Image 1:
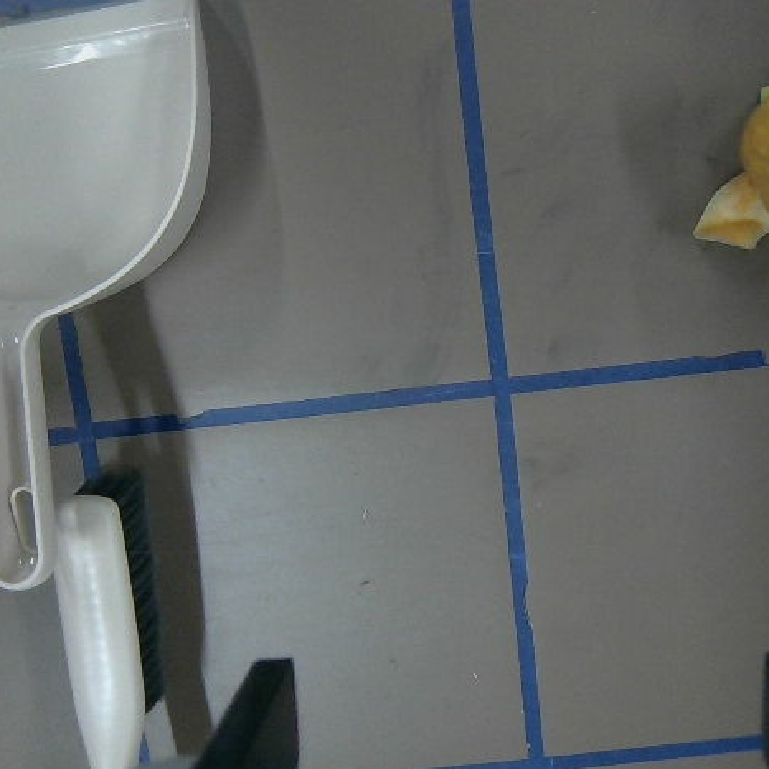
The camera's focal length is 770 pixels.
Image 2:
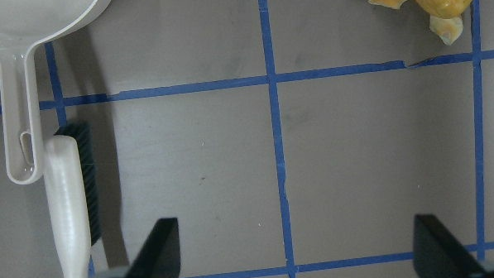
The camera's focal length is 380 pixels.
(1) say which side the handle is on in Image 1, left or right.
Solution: left
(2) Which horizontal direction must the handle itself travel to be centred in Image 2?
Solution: right
